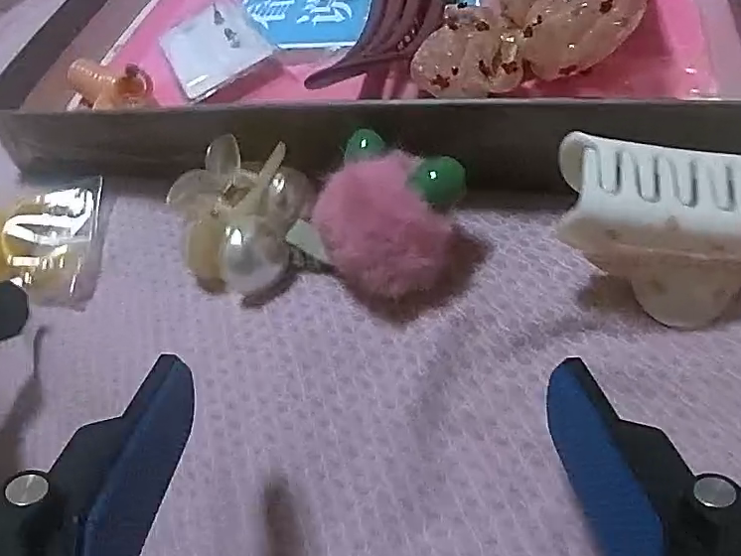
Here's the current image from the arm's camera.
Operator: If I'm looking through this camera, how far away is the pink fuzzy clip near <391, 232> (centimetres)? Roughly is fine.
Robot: 15
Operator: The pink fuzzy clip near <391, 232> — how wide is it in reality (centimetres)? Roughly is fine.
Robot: 4
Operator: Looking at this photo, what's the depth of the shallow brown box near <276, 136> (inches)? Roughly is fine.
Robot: 7
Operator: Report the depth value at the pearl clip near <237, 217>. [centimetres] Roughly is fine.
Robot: 18
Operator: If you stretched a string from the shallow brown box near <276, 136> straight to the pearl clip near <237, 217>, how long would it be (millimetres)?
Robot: 28
